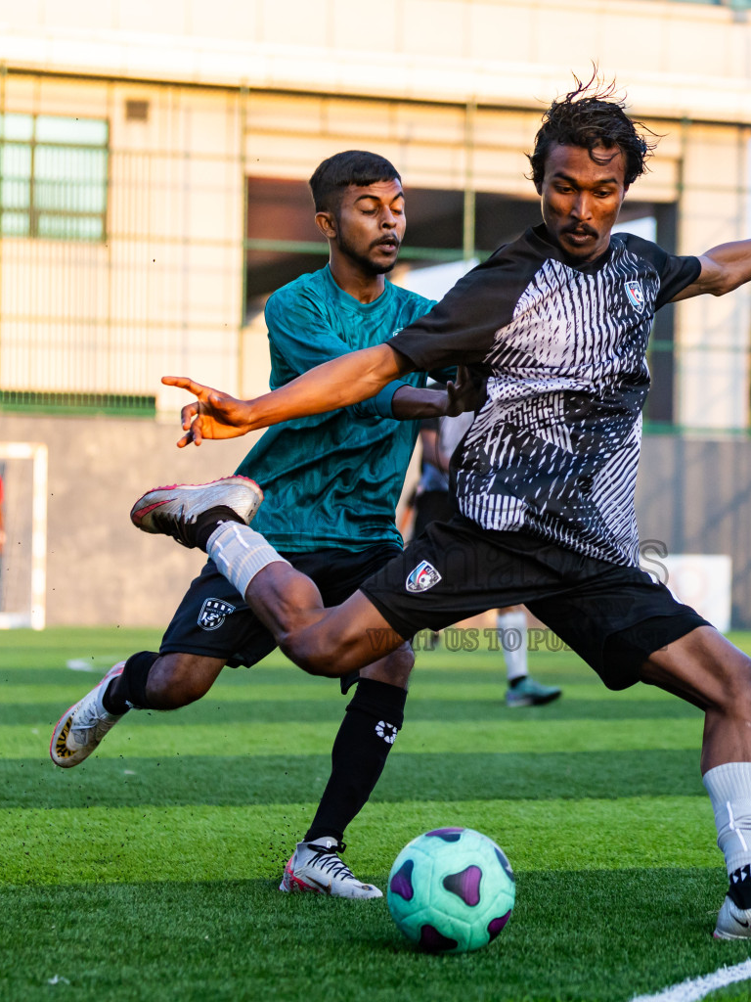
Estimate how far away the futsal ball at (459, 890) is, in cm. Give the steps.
Edges: (386, 891), (516, 891)
Real size ≈ 29.9 cm
Size in the image = 516 - 386 = 130 px
Focal length ≈ 1610 px
Distance = focal length × real size / size in the image = 1610 × 29.9 / 130 = 370.3 cm
